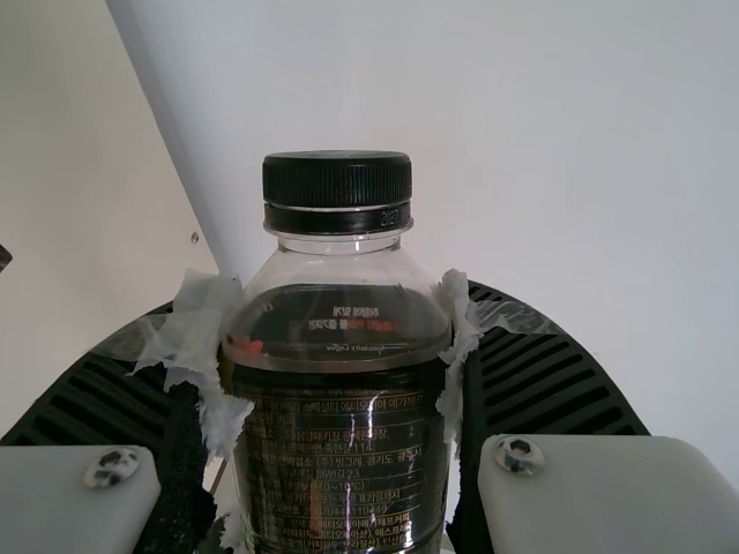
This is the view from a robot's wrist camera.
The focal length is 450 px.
Of the spot at pixel column 567, row 83 and the spot at pixel column 365, row 161, which one is farther from the camera?
the spot at pixel column 567, row 83

Depth to the spot at pixel column 439, row 67, please. Measure in centimeters. A rough figure will do.
about 38 centimeters

What's the extra depth of the spot at pixel column 730, row 169 beyond the black cap at column 337, row 180? Measure in centimeters. A rough figure will do.
about 34 centimeters

What is the depth value of the spot at pixel column 395, row 127? Measure in centimeters. A rough figure will do.
about 44 centimeters

What's the camera depth reading for the spot at pixel column 708, row 274? Measure in centimeters. A rough figure will do.
about 53 centimeters

How far away does the spot at pixel column 679, row 88 sit from the point where this was shot? Measure in centimeters. A rough figure will do.
about 38 centimeters

